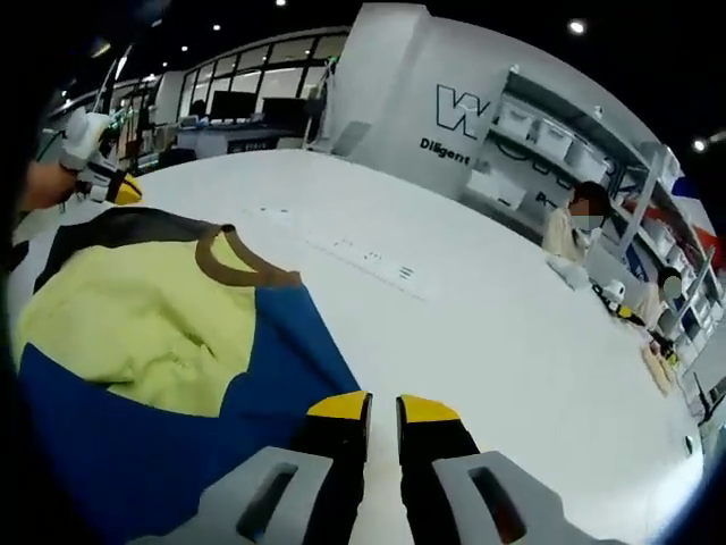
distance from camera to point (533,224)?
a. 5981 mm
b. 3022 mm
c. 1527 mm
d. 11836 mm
c

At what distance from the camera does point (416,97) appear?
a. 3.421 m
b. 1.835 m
b

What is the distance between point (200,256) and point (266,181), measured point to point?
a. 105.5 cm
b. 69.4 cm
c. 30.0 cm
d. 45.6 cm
c

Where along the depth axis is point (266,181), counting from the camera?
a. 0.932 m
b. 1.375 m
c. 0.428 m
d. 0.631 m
c

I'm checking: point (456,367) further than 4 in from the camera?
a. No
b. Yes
b

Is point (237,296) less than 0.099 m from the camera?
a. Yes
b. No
b

